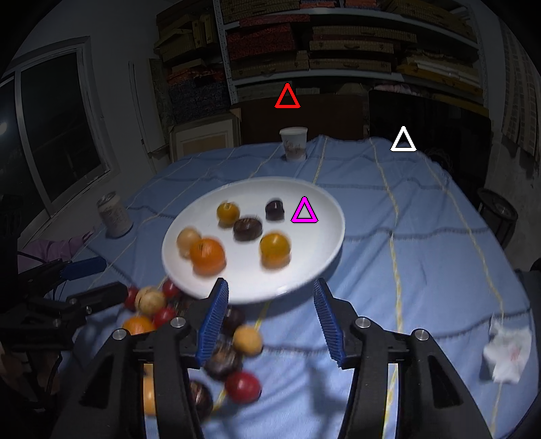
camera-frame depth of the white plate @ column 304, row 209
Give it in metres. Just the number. 0.327
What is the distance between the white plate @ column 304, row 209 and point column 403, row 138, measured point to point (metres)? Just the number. 1.149
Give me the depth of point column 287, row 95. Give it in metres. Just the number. 1.191
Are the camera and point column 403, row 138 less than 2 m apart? yes
